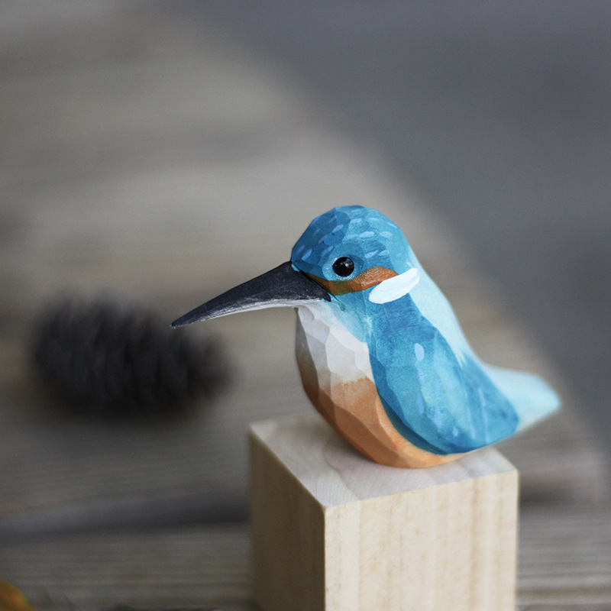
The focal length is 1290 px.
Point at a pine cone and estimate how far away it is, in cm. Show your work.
Position in the image: (125, 360)
Endpoints: (35, 341), (226, 381)
Apparent size = √((226 - 35)² + (381 - 341)²) = 195 px
True size ≈ 5.5 cm
Distance = focal length · true size / apparent size = 1290 · 5.5 / 195 = 36.4 cm
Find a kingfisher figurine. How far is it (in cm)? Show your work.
Position in the image: (386, 347)
Endpoints: (288, 261), (502, 438)
Apparent size = √((502 - 288)² + (438 - 261)²) = 278 px
True size ≈ 5.8 cm
Distance = focal length · true size / apparent size = 1290 · 5.8 / 278 = 26.9 cm
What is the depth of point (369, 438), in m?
0.278
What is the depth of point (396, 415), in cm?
27.1
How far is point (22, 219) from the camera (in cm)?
48.4
